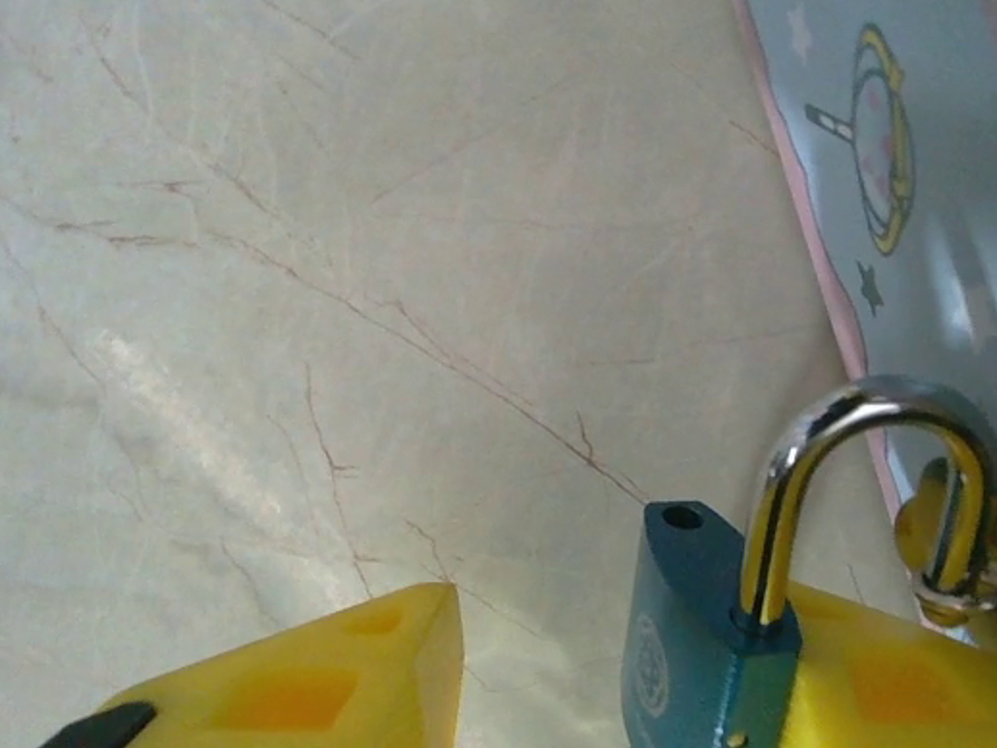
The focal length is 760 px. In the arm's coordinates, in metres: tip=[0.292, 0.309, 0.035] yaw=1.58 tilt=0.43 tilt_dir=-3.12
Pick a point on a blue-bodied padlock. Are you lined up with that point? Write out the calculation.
Blue-bodied padlock: at (708, 664)
Spot straight below the gripper: (585, 562)
Offset right in the picture ≈ 0.012 m
Offset up in the picture ≈ 0.005 m (measured in the arm's xy plane; from this camera angle, the point appears below the landing spot)
Picture right, in the arm's axes = (cos(yaw), sin(yaw)) = (cos(1.58), sin(1.58)) = (-0.009, 1.000)
Picture up, in the arm's axes = (-sin(yaw), cos(yaw)) = (-1.000, -0.009)
Move = offset right × picture right + offset up × picture up = 0.012 × (-0.009, 1.000) + 0.005 × (-1.000, -0.009) = (-0.005, 0.012) m
New position = tip + move = (0.292, 0.309) + (-0.005, 0.012) = (0.287, 0.321) m
Distance to move = √((-0.005)² + 0.012²) = 0.013 m
Lined up (within 0.02 m)? 0.013 < 0.02, so yes
